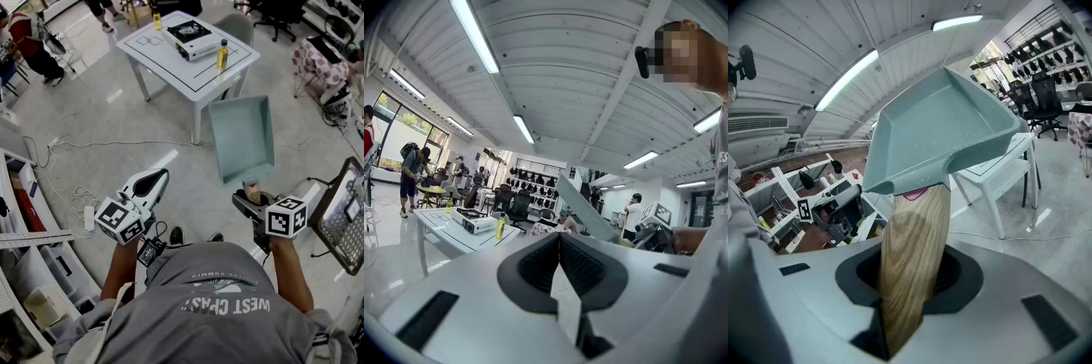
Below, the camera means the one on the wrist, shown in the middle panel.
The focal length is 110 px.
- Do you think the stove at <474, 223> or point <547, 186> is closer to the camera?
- The stove at <474, 223>
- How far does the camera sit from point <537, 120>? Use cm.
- 257.9 cm
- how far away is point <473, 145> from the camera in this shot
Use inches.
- 173.8 in
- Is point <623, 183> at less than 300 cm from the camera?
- No
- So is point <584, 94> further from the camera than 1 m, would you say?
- Yes
